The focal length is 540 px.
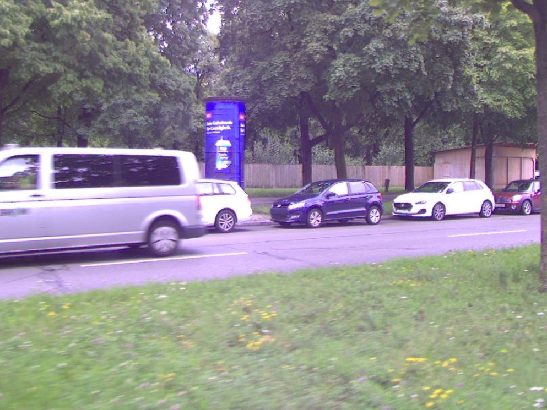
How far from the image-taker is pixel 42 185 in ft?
28.6

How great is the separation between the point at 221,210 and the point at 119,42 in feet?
34.0

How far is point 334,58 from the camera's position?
18.2 meters

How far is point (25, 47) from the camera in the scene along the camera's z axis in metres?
16.0

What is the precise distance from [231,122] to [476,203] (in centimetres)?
986

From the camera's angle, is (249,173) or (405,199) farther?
(249,173)

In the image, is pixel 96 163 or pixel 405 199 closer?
pixel 96 163

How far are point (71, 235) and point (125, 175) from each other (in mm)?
1345

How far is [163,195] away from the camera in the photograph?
9884 millimetres

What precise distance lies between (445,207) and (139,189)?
1361cm

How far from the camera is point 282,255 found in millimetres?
9653

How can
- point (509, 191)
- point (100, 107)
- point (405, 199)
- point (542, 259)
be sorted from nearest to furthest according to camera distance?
point (542, 259), point (405, 199), point (509, 191), point (100, 107)

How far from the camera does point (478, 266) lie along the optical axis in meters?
6.76

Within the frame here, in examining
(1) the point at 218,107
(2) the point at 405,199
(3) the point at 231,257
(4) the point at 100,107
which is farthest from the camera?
(4) the point at 100,107

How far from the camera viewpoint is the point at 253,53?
22696 millimetres

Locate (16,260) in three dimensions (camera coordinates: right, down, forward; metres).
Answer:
(-4.09, 0.84, 8.51)

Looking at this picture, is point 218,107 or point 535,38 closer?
point 535,38

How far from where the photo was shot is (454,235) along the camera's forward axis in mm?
12772

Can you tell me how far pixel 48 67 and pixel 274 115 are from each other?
1152cm

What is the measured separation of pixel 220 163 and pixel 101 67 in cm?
881

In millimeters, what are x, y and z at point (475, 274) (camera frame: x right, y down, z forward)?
(2304, 754, 6423)

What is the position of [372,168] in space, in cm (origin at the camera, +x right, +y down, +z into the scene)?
(851, -309, 4740)

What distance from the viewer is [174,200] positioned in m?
10.0
